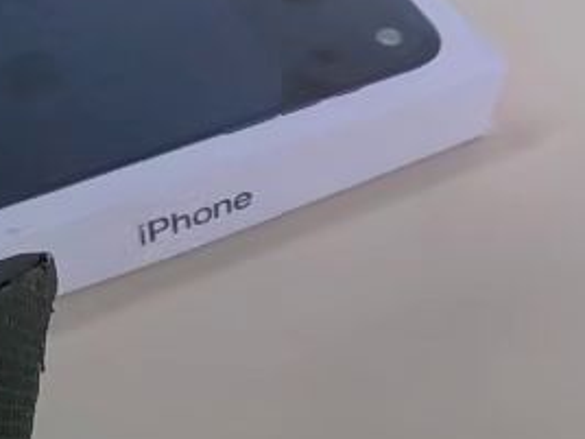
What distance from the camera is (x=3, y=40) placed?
8.44 inches

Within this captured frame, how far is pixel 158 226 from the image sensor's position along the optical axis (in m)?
0.197

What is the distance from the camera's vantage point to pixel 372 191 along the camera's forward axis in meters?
0.223

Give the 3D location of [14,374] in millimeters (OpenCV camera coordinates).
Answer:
(-28, 16, 86)

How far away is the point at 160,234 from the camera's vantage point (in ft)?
0.656

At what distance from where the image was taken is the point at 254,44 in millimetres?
220

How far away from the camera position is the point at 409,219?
0.217 meters

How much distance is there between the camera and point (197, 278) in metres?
0.204

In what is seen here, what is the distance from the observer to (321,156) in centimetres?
20.9

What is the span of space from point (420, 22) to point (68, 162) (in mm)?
100

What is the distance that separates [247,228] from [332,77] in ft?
0.141

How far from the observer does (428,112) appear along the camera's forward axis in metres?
0.219

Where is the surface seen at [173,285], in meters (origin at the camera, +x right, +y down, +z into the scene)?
(-0.028, 0.015, 0.202)

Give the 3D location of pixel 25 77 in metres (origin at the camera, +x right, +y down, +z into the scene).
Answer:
(-0.065, -0.034, 0.207)
